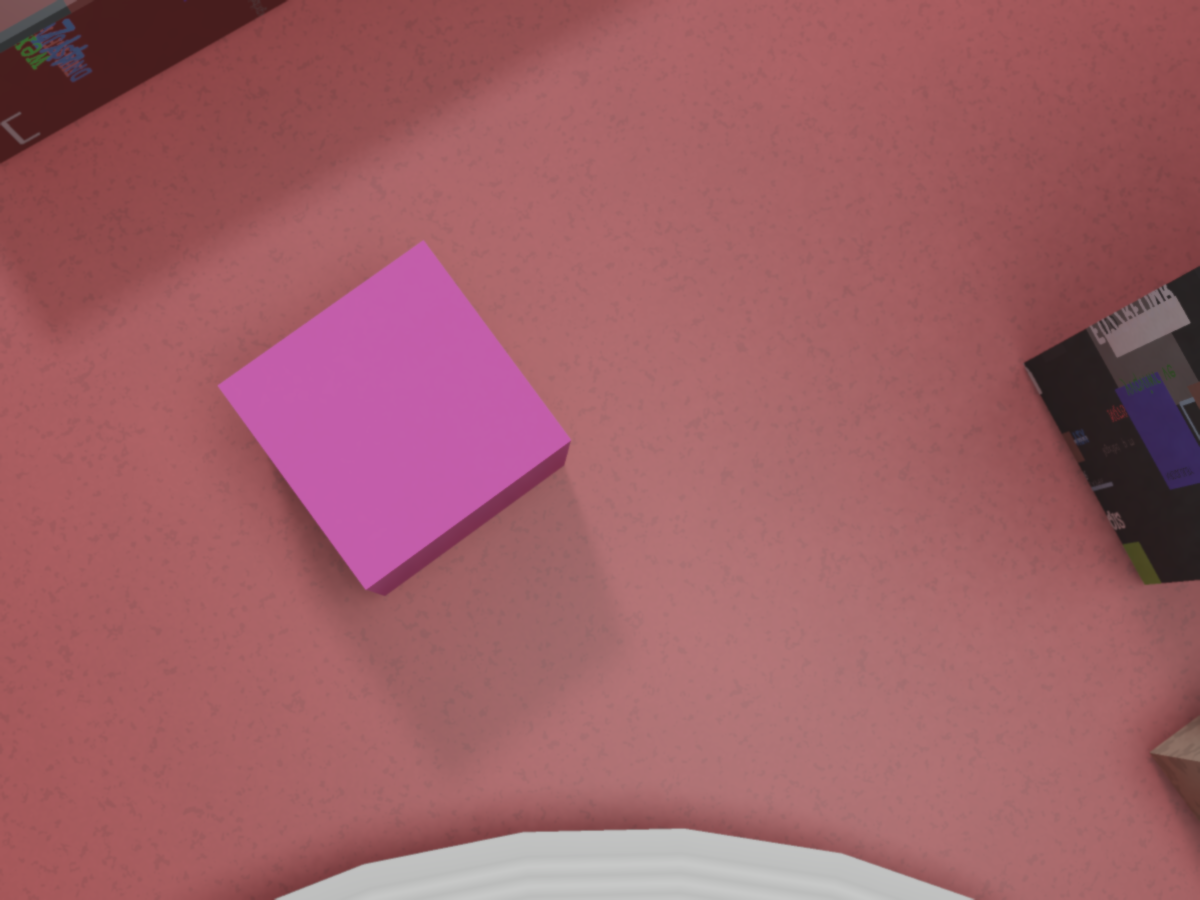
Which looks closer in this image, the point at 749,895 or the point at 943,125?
the point at 749,895

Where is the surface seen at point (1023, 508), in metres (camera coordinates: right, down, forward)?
(0.065, 0.009, 0.267)

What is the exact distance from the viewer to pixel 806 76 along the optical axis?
0.273 meters

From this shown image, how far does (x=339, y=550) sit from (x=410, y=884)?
0.049m

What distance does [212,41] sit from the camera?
268 mm

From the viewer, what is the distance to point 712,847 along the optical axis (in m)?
0.242

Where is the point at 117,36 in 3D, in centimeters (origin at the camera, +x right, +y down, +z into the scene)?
(-6.8, -5.9, 24.8)

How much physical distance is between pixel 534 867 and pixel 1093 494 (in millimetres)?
103

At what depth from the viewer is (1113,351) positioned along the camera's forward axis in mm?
234

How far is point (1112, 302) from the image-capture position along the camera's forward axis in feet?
0.890

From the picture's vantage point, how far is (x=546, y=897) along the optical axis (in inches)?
9.51

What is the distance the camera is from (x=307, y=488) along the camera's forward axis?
229mm

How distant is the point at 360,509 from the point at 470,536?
0.118 ft

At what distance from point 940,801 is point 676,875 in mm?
45

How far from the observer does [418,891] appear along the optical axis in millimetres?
240

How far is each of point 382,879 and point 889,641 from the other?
8.3 cm

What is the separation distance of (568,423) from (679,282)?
28mm

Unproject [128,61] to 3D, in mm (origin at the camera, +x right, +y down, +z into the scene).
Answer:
(-70, -57, 257)

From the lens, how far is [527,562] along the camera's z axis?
263 millimetres
